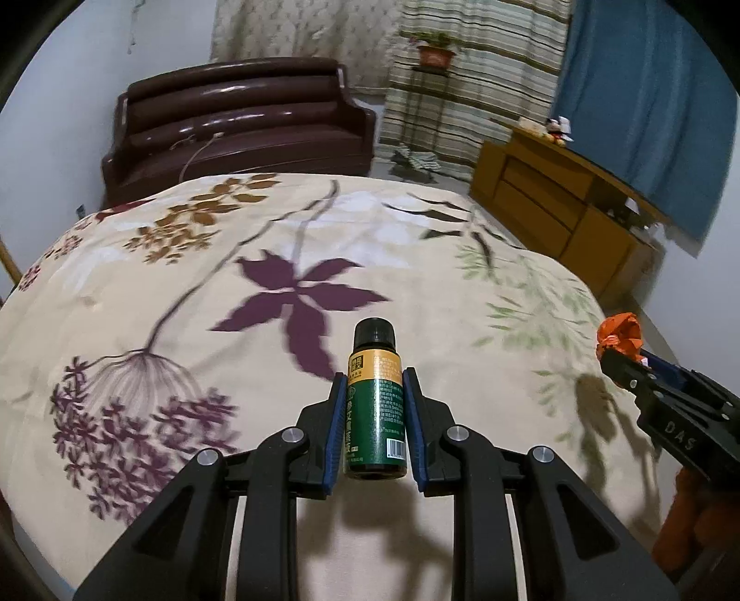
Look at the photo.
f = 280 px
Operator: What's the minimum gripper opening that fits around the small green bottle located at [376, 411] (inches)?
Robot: 0.9 inches
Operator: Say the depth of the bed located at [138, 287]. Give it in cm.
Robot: 19.0 centimeters
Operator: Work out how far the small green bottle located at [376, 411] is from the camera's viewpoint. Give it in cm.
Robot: 9.7 centimeters
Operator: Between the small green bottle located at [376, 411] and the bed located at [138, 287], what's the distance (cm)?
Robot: 23.9 centimeters
